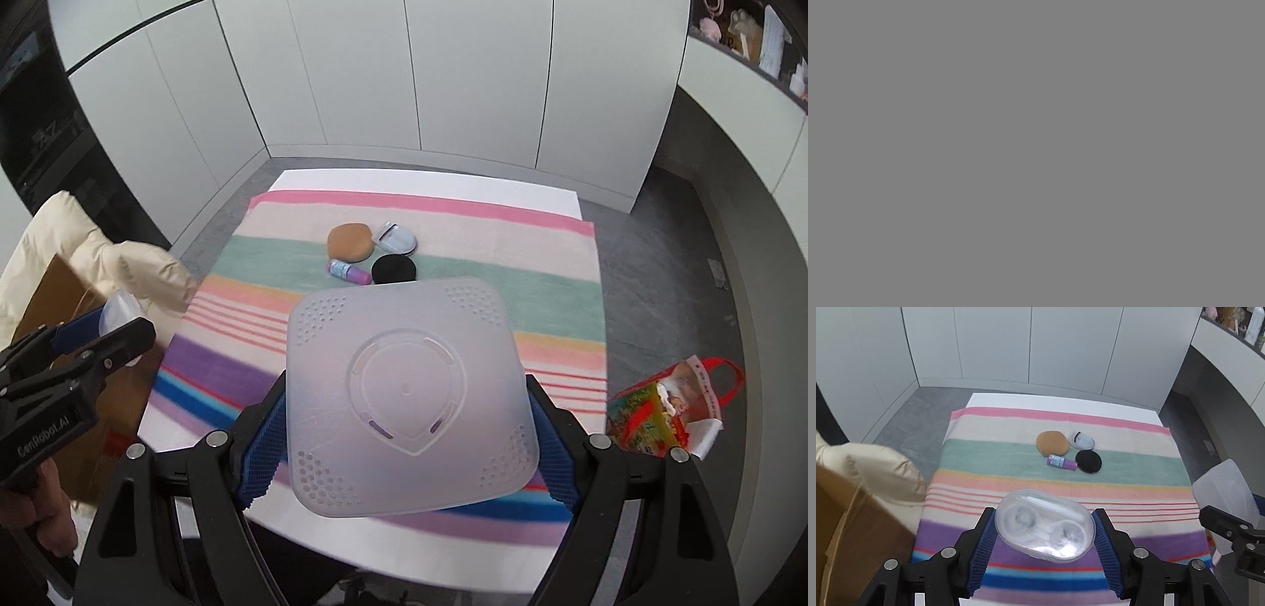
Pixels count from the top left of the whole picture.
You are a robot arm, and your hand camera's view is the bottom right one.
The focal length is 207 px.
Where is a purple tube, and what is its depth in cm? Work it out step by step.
Position in the image: (1061, 462)
Opposite edges: (1047, 459), (1077, 466)
Apparent size = √((1077 - 1047)² + (466 - 459)²) = 31 px
Physical size ≈ 5.8 cm
Distance = focal length · physical size / apparent size = 207 · 5.8 / 31 = 38.7 cm
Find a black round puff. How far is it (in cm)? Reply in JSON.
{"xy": [1088, 461], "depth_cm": 39.5}
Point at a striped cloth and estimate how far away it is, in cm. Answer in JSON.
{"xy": [1011, 452], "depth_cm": 40.3}
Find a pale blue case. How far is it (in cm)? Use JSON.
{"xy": [1082, 440], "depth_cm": 42.0}
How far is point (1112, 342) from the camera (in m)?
0.944
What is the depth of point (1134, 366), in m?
1.016
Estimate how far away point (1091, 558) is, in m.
0.281
